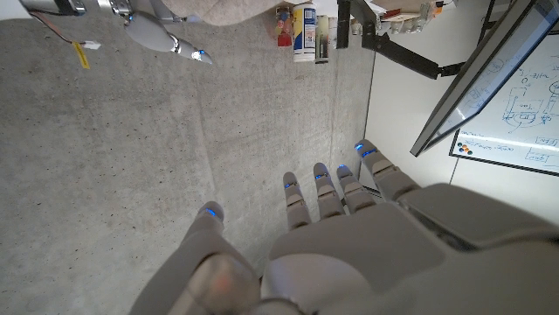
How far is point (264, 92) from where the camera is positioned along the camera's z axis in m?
1.079

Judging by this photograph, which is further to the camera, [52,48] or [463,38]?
[463,38]

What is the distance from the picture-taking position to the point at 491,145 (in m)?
1.416

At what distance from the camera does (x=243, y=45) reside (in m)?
0.925

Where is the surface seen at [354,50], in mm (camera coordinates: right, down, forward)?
(645, -937, 1693)

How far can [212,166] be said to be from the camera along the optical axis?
37.19 inches

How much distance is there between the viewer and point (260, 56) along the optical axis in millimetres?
1013

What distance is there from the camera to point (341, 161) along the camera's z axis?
197.2 centimetres

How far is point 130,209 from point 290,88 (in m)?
1.002

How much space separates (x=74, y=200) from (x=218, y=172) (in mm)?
504

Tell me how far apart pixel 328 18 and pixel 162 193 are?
1.173 m

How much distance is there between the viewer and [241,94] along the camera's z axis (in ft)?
3.202

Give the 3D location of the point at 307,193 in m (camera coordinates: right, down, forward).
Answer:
(0.231, 0.207, 1.633)

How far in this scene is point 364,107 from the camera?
6.888 feet

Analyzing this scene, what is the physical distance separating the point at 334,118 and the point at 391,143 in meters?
0.819

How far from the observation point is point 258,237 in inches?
50.89

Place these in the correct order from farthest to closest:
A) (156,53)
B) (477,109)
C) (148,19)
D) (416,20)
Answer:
(416,20), (477,109), (156,53), (148,19)

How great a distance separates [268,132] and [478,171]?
1.863m

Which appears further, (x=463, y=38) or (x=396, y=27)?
(x=463, y=38)

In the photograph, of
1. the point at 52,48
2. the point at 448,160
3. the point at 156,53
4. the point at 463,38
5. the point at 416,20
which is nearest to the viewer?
the point at 52,48

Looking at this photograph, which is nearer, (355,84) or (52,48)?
(52,48)

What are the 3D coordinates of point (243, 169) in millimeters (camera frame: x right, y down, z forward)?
(-208, 11, 1083)

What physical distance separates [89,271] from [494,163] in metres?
2.404
